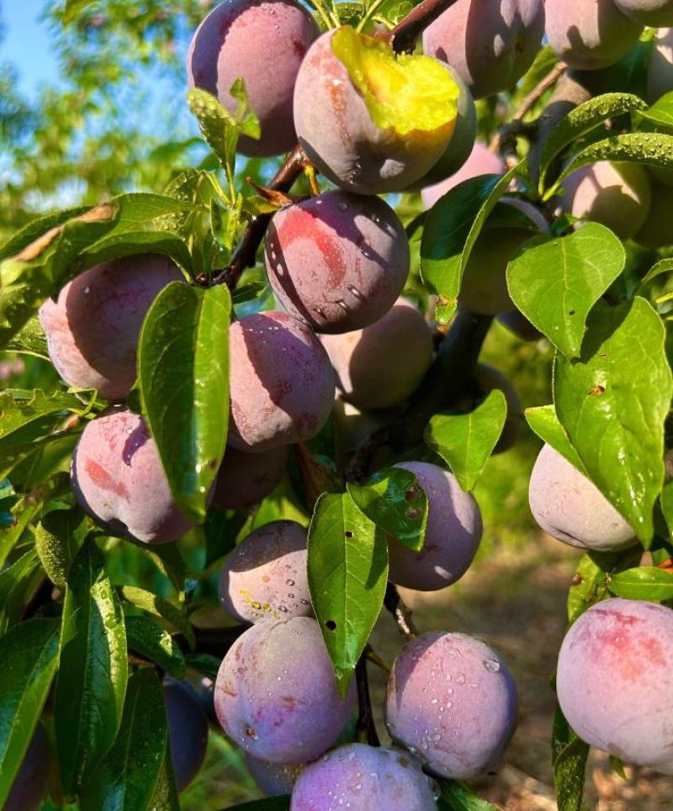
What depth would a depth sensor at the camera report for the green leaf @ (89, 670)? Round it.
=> That's 40 centimeters.
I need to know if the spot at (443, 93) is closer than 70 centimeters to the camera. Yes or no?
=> Yes.
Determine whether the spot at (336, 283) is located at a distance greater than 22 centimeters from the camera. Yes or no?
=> Yes.
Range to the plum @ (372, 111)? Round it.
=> Looks like 36 centimeters.
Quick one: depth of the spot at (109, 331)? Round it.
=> Around 39 centimeters.
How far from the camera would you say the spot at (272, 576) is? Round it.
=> 43 centimeters, roughly.
